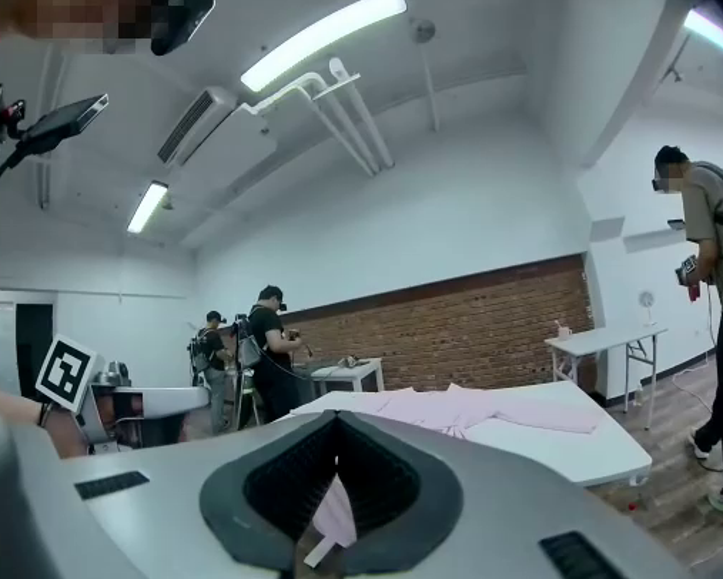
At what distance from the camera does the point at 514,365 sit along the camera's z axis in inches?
73.19

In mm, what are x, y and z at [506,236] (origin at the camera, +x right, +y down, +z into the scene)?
(1408, -532, 1880)

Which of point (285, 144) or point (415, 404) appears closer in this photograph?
point (415, 404)

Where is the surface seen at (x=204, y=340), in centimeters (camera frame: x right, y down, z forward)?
(-202.1, 63.2, 229.0)

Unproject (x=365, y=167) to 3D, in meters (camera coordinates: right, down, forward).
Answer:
(0.065, -1.339, 2.210)

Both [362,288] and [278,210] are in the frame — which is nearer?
[362,288]

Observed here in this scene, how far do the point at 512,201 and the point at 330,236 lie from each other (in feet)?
6.613

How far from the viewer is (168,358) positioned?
2.646 m

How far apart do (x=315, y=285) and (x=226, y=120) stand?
6.320ft

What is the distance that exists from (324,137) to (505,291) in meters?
2.459

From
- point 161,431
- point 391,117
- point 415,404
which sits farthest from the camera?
point 391,117

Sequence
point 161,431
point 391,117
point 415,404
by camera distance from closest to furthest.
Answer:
point 161,431, point 415,404, point 391,117

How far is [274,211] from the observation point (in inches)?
116.02

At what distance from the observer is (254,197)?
281.9 cm

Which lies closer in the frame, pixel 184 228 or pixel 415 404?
pixel 415 404

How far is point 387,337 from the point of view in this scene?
2.347 meters

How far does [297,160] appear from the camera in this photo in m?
2.354

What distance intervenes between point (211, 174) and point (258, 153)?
0.571m

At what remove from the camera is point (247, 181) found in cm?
248.4

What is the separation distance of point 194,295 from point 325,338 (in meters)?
2.864

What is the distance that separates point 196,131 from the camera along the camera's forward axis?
1.298m

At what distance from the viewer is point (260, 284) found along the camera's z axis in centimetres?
292.6

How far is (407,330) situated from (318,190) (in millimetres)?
2080
